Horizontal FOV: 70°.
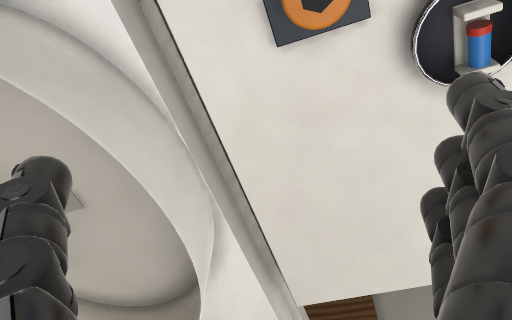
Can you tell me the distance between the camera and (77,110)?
36.8cm

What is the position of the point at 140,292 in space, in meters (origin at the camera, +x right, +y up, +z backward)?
(-0.225, -0.259, -0.717)

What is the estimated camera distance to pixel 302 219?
23.83 inches

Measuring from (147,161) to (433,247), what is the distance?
0.35 metres

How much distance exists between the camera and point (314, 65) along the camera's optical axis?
0.45 meters

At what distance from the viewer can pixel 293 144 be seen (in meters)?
0.52

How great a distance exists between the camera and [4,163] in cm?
54.3

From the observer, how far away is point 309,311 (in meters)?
1.92

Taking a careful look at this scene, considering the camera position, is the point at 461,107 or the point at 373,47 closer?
the point at 461,107

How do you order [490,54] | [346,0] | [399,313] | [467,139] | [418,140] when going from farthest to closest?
[399,313] → [418,140] → [490,54] → [346,0] → [467,139]

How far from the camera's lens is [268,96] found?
18.88 inches

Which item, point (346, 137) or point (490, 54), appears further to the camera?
point (346, 137)

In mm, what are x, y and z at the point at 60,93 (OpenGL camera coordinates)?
(-194, 66, -365)

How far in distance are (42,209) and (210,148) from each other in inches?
20.49

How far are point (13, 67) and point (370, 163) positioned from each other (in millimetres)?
449

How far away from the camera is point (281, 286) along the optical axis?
840 millimetres

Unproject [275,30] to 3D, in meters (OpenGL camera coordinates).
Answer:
(0.022, 0.148, -0.421)

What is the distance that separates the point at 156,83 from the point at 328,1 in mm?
244

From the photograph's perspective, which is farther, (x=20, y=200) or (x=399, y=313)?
(x=399, y=313)

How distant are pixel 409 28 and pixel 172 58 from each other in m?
0.32

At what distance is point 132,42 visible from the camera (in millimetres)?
445

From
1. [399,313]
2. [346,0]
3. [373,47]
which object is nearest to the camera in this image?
[346,0]

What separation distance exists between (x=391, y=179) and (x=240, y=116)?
24.7 centimetres
